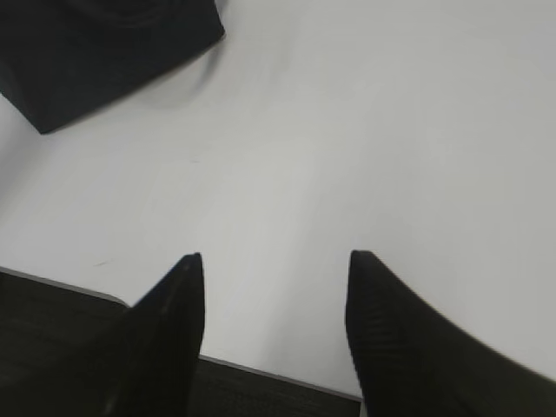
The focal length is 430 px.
1. Could you check which is nearer to the camera, point [225, 332] or point [517, 192]?
Point [225, 332].
2. Guess how far point [532, 21] is from the lens. Report lengths in centimeters.
Roughly 57.1cm.
3. If I'm looking through this camera, how far away is point [248, 19] (centimeters)?
Roughly 55.2cm.
4. Is the camera more than 50cm away from point [223, 346]?
No.
